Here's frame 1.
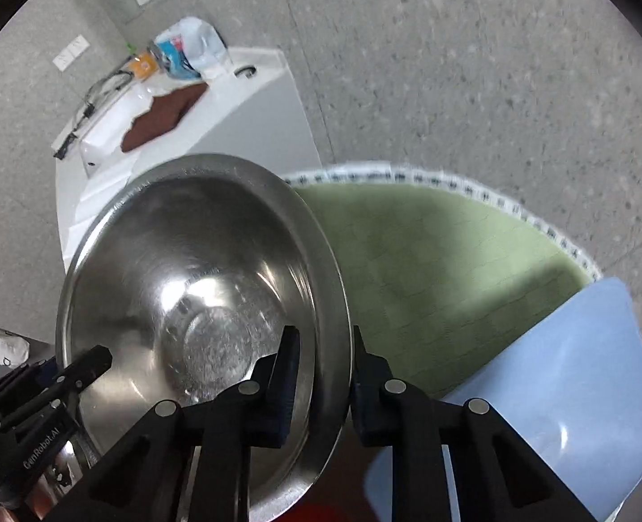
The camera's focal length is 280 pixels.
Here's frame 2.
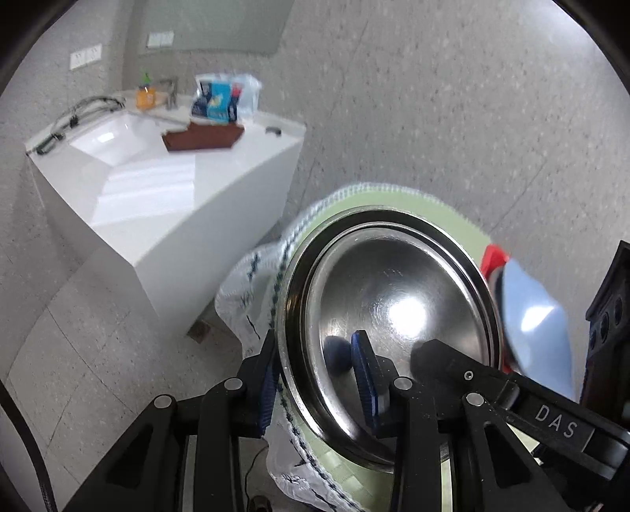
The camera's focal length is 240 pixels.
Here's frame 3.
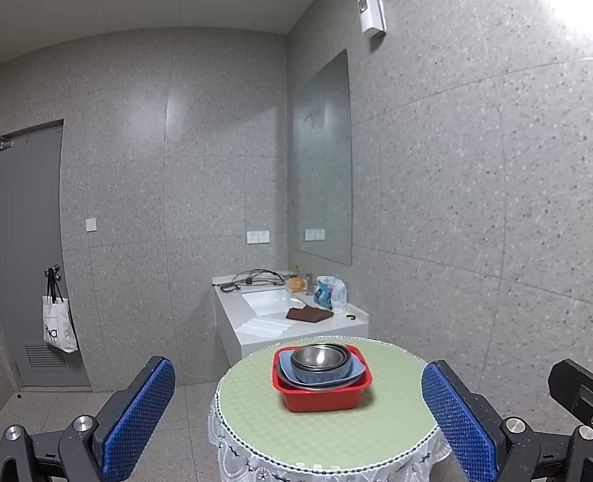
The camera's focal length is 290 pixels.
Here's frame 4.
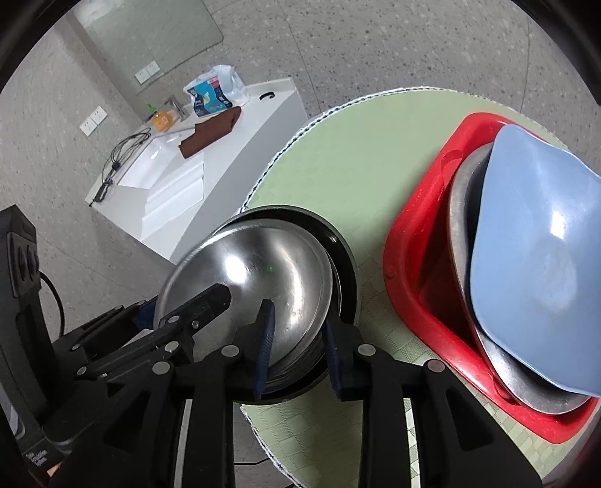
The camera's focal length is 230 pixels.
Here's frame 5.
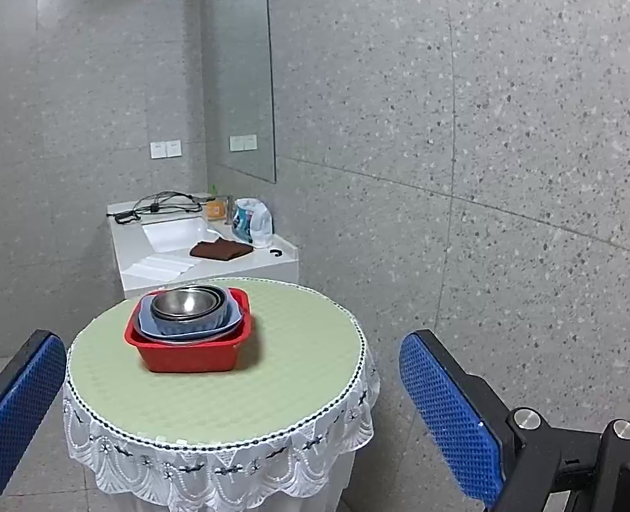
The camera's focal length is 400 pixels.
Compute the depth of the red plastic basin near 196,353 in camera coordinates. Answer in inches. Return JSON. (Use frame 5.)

{"estimate_in": 25.7}

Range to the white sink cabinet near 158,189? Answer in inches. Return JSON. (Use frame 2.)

{"estimate_in": 17.6}

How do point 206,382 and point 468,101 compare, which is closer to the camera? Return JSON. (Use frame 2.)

{"estimate": "point 468,101"}

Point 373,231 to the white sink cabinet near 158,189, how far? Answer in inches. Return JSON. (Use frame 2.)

{"estimate_in": 20.7}

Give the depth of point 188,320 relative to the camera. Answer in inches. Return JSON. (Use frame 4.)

{"estimate_in": 4.8}

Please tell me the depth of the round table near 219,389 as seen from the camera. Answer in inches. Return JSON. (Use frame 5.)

{"estimate_in": 25.1}

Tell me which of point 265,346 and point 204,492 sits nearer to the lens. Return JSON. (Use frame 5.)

{"estimate": "point 204,492"}

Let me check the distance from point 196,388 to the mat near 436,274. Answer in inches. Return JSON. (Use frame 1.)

{"estimate_in": 6.9}

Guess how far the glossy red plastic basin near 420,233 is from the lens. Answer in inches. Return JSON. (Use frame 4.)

{"estimate_in": 5.2}

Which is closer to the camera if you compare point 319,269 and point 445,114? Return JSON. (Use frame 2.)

{"estimate": "point 319,269"}

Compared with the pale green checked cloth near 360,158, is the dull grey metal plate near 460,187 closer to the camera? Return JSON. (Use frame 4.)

{"estimate": true}

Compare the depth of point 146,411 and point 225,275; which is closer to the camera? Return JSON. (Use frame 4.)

{"estimate": "point 146,411"}

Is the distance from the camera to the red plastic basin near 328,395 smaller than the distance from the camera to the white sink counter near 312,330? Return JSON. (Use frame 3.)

{"estimate": true}

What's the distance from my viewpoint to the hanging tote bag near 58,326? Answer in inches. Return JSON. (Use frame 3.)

{"estimate_in": 61.7}

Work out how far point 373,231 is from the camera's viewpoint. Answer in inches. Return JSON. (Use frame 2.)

{"estimate_in": 5.9}

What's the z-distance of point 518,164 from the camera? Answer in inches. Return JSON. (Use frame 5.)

{"estimate_in": 24.4}

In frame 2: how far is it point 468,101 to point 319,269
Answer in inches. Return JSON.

{"estimate_in": 23.1}

